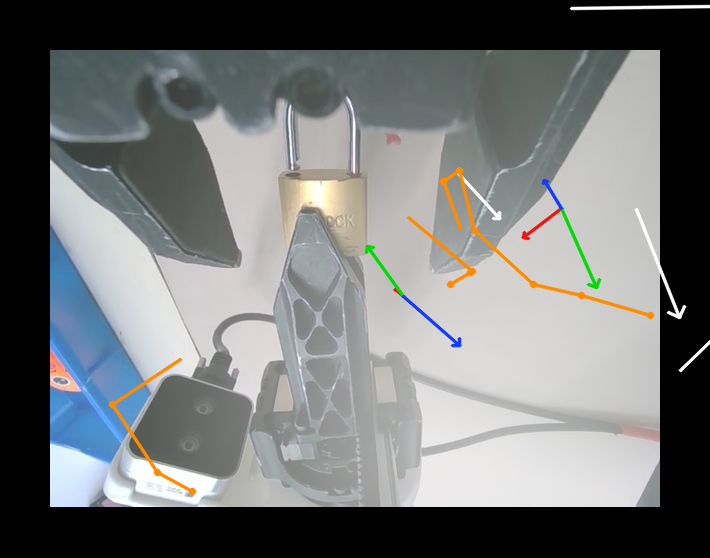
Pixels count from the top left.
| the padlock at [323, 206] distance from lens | 10.1 cm |
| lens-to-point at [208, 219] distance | 9.2 cm |
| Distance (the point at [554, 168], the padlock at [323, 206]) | 5.7 cm |
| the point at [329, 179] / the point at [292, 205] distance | 1.3 cm |
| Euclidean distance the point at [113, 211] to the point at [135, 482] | 11.9 cm |
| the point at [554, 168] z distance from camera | 6.1 cm |
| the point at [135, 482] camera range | 13.9 cm |
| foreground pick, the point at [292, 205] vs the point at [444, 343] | the point at [292, 205] |
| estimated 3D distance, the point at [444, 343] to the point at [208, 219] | 19.5 cm |
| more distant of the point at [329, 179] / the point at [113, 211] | the point at [329, 179] |
